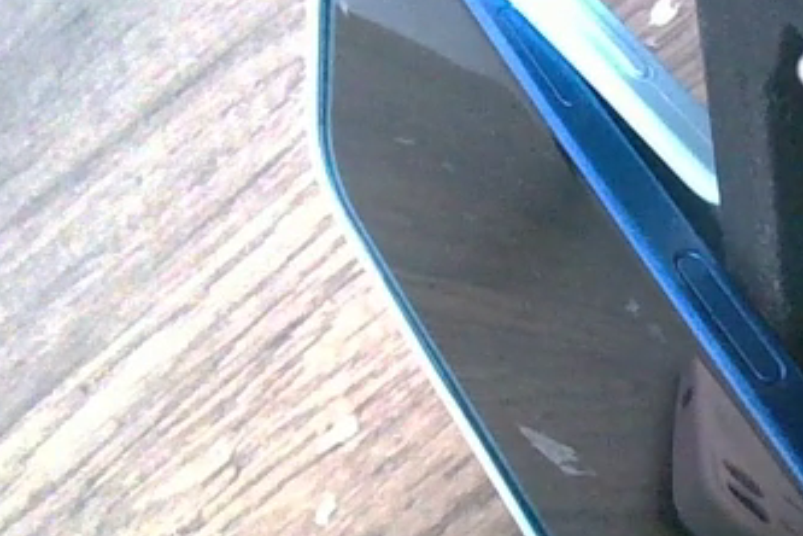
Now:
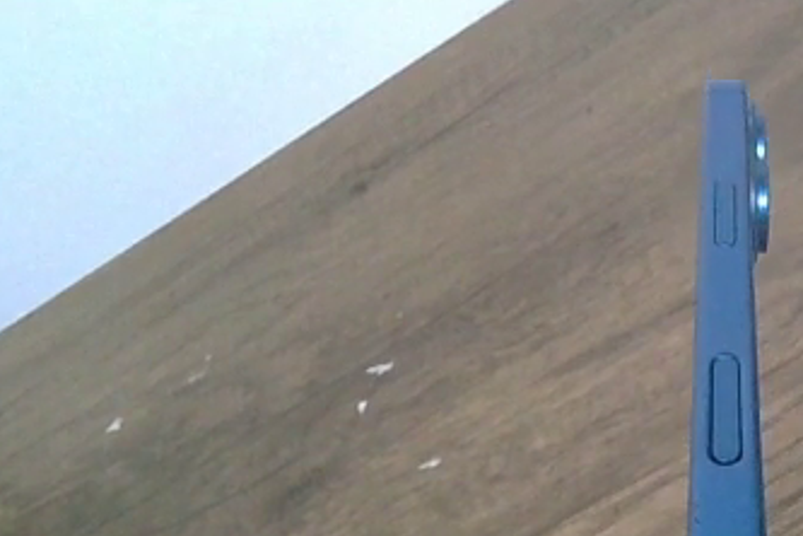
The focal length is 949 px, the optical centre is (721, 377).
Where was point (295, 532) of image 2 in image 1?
out of view
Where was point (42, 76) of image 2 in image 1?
out of view
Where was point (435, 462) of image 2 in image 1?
out of view
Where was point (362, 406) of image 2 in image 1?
out of view
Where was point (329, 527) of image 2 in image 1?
out of view
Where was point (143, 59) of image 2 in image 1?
out of view
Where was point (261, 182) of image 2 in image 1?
out of view
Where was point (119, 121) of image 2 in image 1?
out of view
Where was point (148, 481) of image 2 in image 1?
out of view
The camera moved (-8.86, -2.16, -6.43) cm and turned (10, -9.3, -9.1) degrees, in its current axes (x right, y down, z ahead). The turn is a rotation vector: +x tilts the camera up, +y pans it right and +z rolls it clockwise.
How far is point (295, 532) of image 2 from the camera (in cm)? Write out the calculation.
In image 1: out of view, so can't triangulate
Depth by eye: about 39.0 cm
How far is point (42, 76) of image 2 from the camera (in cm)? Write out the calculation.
In image 1: out of view, so can't triangulate
Depth by eye: about 51.6 cm
